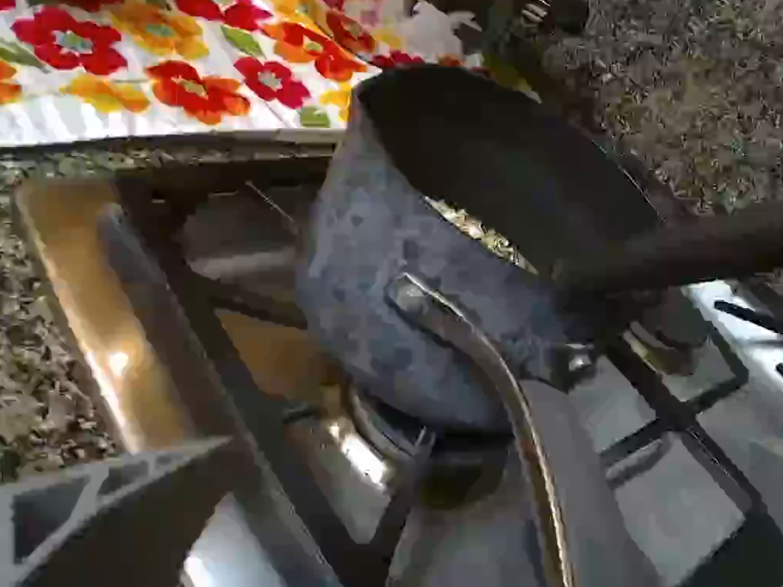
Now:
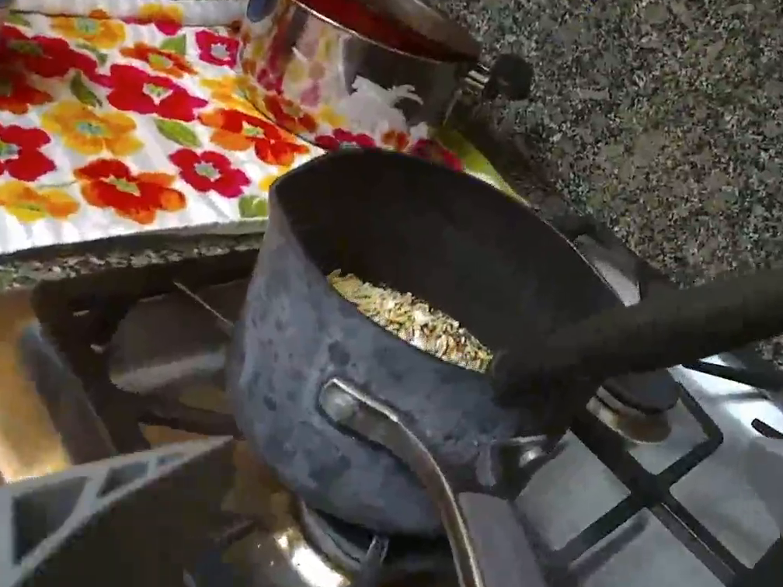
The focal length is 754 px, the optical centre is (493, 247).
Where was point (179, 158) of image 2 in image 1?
[243, 65]
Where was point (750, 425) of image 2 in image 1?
[774, 369]
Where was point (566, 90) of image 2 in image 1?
[620, 31]
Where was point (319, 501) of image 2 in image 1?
[379, 390]
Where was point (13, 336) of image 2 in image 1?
[91, 219]
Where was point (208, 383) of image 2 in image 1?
[275, 279]
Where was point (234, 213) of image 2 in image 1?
[296, 122]
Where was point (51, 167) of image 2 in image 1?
[123, 64]
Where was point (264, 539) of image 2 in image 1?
[317, 425]
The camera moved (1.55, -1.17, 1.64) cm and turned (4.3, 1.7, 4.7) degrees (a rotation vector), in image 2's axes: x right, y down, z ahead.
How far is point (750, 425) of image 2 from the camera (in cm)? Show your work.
Same point in image 1: (774, 369)
Lens distortion: small
Corrected for the turn = (774, 369) rotated by (-4.3, -1.7, -4.7) degrees = (764, 403)
Shift in y = 403 - 425 = -22 px
Pixels from centre = 403 - 247 = 156 px
Depth = (focal length * move down - pixels from centre * move ahead) / shift = (754 * (-1.17) - 156 * 1.64) / (-22) = (-882.18 - 255.84) / (-22) = -1138.02 / (-22) = 51.7 cm
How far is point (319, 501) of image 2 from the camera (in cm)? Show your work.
Same point in image 1: (379, 390)
Lens distortion: small
Corrected for the turn = (379, 390) rotated by (-4.3, -1.7, -4.7) degrees = (369, 460)
Shift in x = 369 - 319 = 50 px
Pixels from centre = 369 - 493 = -124 px
Depth = (focal length * move right - pixels from centre * move ahead) / shift = (754 * 1.55 - (-124) * 1.64) / 50 = (1168.7 - (-203.36)) / 50 = 1372.06 / 50 = 27.4 cm
